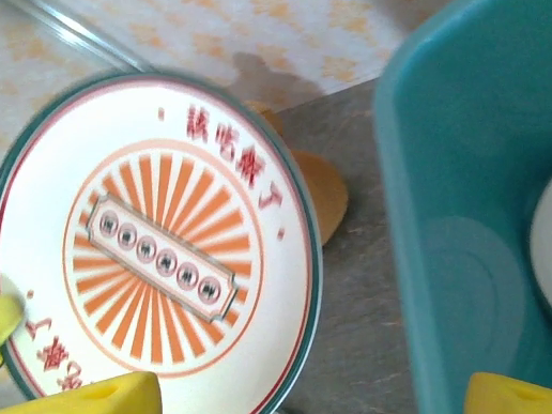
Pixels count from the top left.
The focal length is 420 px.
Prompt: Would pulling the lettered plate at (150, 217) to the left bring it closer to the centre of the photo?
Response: no

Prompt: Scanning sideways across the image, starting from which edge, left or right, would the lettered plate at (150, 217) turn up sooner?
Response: left

